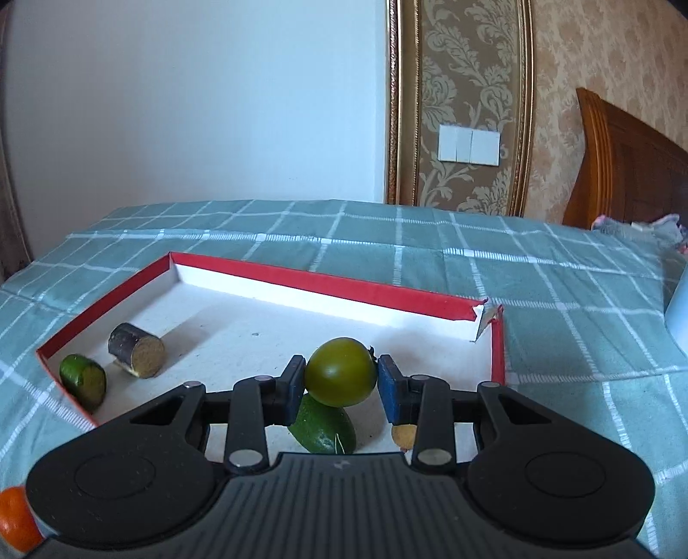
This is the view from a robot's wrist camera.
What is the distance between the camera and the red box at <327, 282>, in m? approx. 0.257 metres
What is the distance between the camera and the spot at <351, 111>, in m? approx. 0.700 metres
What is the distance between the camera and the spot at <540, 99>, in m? approx. 0.665 metres
